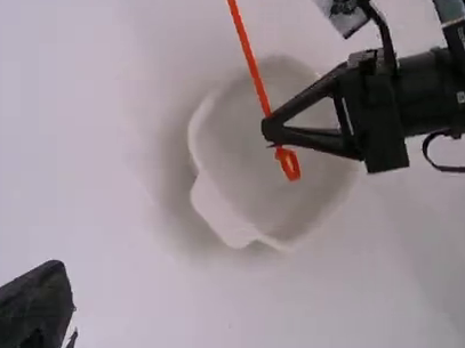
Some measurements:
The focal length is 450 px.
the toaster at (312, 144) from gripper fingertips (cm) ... not in this picture
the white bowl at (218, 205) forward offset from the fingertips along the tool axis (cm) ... 19
